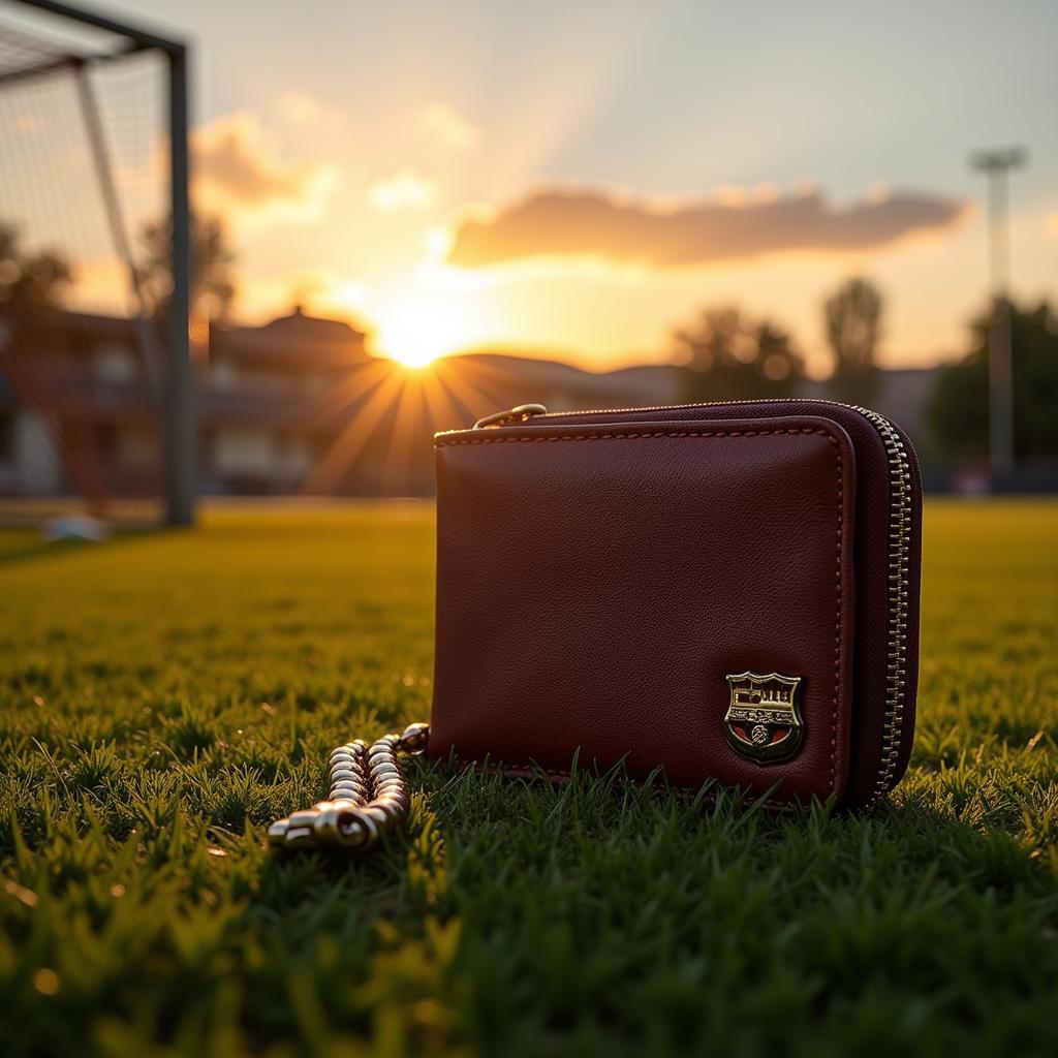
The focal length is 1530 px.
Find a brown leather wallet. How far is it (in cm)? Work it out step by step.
Location: (682, 595)
Edges: (437, 578), (915, 612)
Span in the image = sqrt((915 - 437)^2 + (612 - 578)^2) = 479 px
True span: about 12.0 cm
Distance = focal length * true span / span in the image = 1530 * 12.0 / 479 = 38.3 cm
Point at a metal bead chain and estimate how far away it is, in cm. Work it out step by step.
Location: (354, 796)
Edges: (274, 848), (429, 730)
Span in the image = sqrt((429 - 274)^2 + (848 - 730)^2) = 195 px
True span: about 4.5 cm
Distance = focal length * true span / span in the image = 1530 * 4.5 / 195 = 35.3 cm
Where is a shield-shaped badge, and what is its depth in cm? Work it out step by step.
Location: (764, 716)
Edges: (754, 672), (769, 761)
Span in the image = sqrt((769 - 754)^2 + (761 - 672)^2) = 90 px
True span: about 2.2 cm
Distance = focal length * true span / span in the image = 1530 * 2.2 / 90 = 37.4 cm
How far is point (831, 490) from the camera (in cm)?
36.4
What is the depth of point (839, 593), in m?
0.363
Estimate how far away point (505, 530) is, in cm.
41.2
